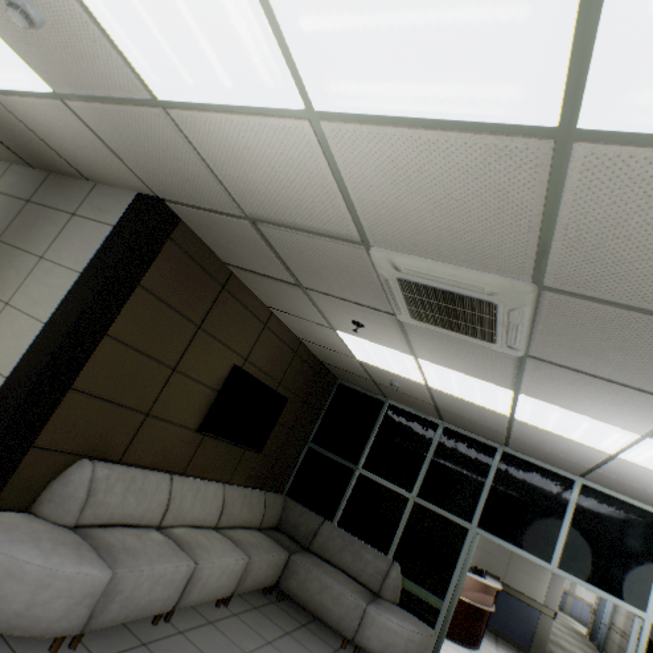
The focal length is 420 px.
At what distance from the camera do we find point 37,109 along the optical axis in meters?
3.06

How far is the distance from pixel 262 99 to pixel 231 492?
501cm

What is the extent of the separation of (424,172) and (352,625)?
5729 mm

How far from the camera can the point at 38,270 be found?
3.73 m

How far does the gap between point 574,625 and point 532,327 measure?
81.1 ft

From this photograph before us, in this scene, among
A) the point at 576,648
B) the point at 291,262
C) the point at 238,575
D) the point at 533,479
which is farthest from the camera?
the point at 576,648

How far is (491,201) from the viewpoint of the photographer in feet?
5.88

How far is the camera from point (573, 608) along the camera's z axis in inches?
936

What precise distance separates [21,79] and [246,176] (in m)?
1.68

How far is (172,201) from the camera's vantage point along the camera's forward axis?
3546 millimetres

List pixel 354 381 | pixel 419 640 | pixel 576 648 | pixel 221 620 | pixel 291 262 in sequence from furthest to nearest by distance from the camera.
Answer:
pixel 576 648 > pixel 354 381 > pixel 419 640 > pixel 221 620 > pixel 291 262

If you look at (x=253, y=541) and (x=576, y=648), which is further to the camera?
(x=576, y=648)

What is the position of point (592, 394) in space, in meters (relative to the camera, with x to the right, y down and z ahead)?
(1.98, 0.50, 3.15)

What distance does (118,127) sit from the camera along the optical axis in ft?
9.01

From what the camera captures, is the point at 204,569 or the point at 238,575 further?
the point at 238,575

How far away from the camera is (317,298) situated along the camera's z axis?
406 centimetres

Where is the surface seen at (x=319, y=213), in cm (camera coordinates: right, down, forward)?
(-5, -69, 256)

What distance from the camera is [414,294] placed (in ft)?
9.33

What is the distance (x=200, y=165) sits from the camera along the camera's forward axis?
107 inches

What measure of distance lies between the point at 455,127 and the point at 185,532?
4730 mm

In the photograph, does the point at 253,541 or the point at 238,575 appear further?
the point at 253,541

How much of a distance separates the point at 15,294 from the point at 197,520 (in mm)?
3071

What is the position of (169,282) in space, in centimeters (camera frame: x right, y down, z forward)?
(-146, -42, 394)
